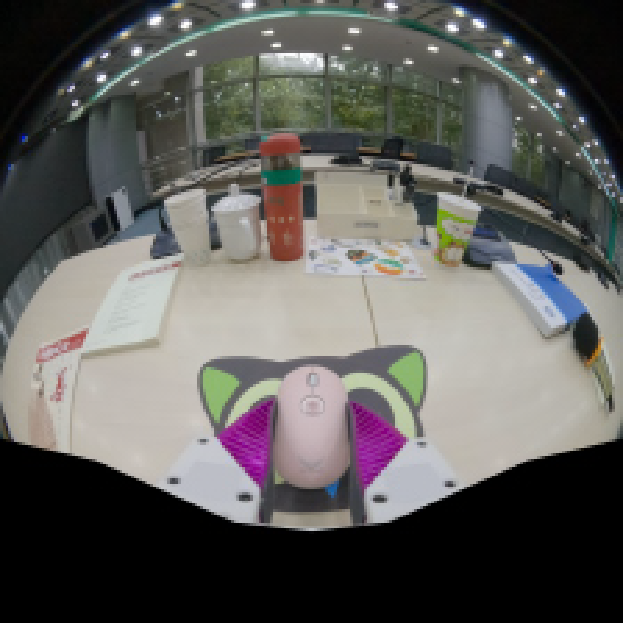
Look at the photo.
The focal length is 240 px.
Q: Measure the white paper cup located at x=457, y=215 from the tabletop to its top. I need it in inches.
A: The white paper cup located at x=457, y=215 rises 5.3 inches from the tabletop.
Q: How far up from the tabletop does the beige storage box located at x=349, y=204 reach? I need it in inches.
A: The beige storage box located at x=349, y=204 stands 4.3 inches high.
